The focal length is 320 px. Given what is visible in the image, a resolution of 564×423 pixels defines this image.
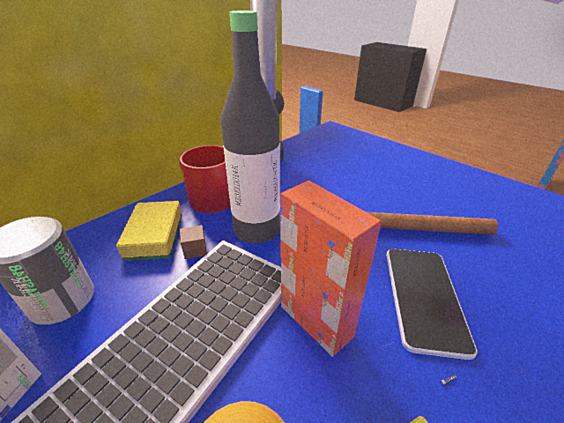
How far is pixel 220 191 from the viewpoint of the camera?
535 millimetres

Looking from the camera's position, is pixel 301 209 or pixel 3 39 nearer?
pixel 301 209

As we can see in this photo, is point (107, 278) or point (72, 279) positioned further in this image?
point (107, 278)

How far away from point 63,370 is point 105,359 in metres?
0.052

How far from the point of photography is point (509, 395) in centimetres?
31.1

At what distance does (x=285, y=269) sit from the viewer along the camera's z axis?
13.59 inches

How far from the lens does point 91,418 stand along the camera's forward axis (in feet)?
0.919

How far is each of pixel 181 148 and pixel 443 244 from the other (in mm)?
660

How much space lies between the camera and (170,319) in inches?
14.21

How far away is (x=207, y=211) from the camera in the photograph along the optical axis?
55.1 centimetres

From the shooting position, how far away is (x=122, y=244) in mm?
441

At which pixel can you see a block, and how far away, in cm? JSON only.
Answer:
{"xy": [193, 241], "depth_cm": 44.7}

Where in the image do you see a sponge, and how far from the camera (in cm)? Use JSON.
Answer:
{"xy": [151, 231], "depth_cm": 46.4}

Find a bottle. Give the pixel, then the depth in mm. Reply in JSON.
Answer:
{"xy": [251, 138], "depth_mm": 387}

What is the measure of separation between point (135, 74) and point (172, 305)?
541 millimetres

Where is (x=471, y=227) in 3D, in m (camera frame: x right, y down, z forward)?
(0.294, 0.025, 0.491)

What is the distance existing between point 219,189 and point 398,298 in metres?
0.320

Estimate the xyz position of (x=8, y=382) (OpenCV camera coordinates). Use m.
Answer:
(-0.255, 0.160, 0.294)

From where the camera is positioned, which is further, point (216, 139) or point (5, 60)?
point (216, 139)

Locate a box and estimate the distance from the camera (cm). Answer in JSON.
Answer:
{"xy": [325, 262], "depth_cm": 28.2}

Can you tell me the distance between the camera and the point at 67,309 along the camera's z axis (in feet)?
1.217
